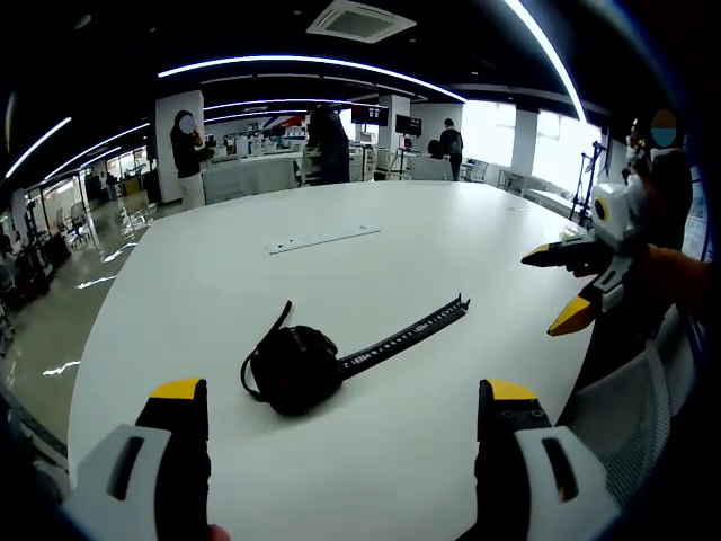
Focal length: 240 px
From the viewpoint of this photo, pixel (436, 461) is 16.8 cm away.
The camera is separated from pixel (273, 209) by 78.9 cm.
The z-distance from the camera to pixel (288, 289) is 40.0 cm.
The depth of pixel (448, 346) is 30.1 cm.
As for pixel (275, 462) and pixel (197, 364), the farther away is pixel (197, 364).
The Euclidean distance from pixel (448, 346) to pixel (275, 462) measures 26.1 cm.
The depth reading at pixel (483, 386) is 9.3 cm.
